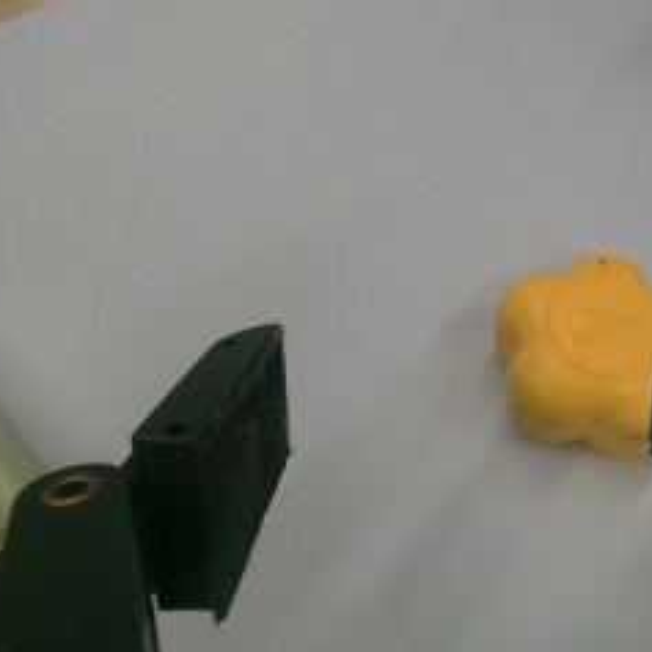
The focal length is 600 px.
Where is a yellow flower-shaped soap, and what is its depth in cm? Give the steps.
Pixel: (584, 317)
Edge pixels: (548, 441), (625, 259)
Span in the image = √((625 − 548)² + (441 − 259)²) = 198 px
Physical span ≈ 6.4 cm
Distance from the camera = focal length × physical span / span in the image = 600 × 6.4 / 198 = 19.4 cm
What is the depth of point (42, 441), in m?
0.196
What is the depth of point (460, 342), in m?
0.215
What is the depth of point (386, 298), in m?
0.226
